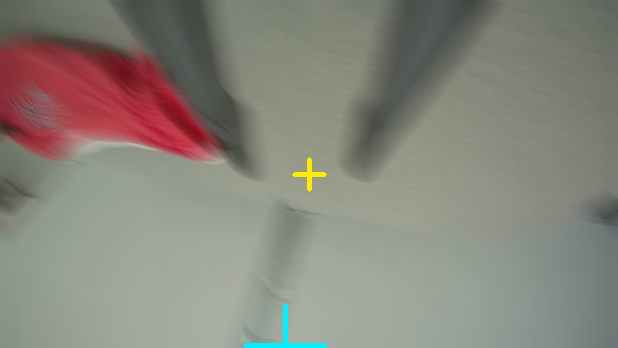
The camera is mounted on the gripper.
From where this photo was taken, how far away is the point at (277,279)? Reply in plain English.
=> Somewhere near 67.3 cm.
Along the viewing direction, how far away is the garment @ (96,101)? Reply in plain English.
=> Depth: 25.4 cm.
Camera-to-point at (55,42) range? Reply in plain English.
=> Maybe 24.8 cm.
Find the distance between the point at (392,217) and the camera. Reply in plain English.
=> 40.7 cm from the camera.
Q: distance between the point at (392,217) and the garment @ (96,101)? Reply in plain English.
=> Roughly 44.0 cm.
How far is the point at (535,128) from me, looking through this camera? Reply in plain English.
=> Roughly 20.6 cm from the viewpoint.
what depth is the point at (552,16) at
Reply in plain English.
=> Somewhere near 14.2 cm.
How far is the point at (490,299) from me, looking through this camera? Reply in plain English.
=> The depth is 61.6 cm.
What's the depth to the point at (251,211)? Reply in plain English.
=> The camera is 79.3 cm from the point at (251,211).
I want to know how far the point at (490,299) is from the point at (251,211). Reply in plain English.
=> It comes to 74.2 cm.
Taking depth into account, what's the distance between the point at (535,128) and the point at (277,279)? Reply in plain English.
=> 64.6 cm
